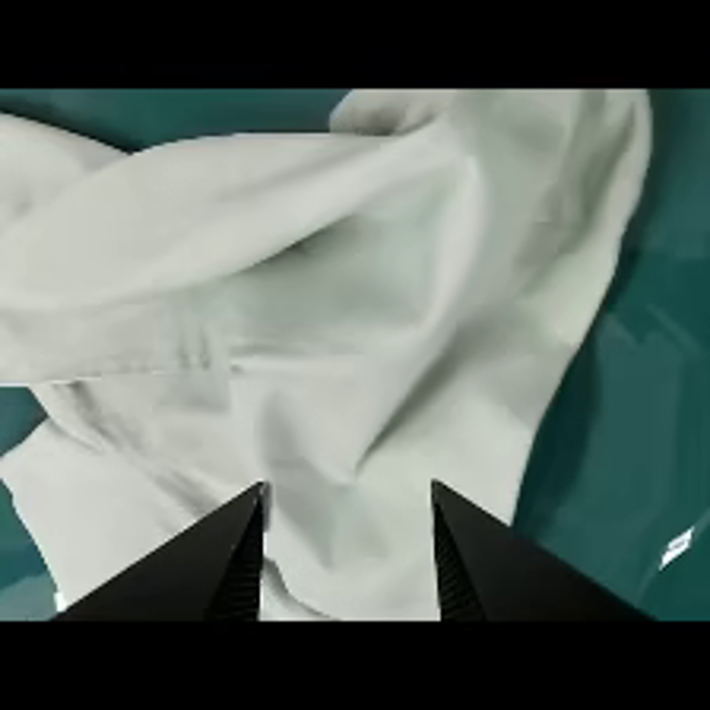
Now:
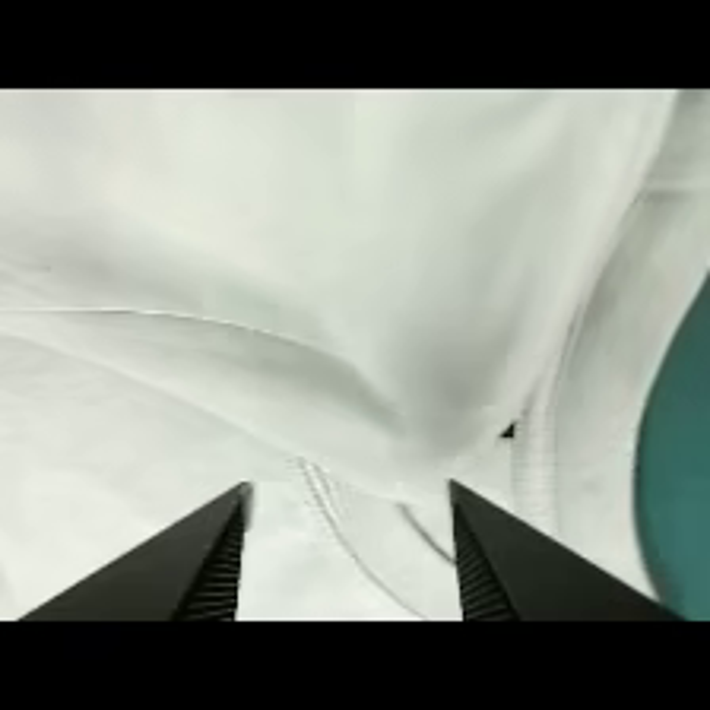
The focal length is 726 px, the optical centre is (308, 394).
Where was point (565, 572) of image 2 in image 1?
on the gripper
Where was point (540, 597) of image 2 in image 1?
on the gripper
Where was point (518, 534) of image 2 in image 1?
on the gripper
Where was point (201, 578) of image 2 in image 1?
on the gripper
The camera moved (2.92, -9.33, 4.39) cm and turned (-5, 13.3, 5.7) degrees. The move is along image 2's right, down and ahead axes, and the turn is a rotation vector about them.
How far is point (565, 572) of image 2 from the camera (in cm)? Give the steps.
Match in image 1: it moves with the camera, so can't triangulate
Depth by eye ≈ 12.2 cm
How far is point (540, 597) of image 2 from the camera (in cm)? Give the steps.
Match in image 1: it moves with the camera, so can't triangulate
Depth by eye ≈ 12.1 cm
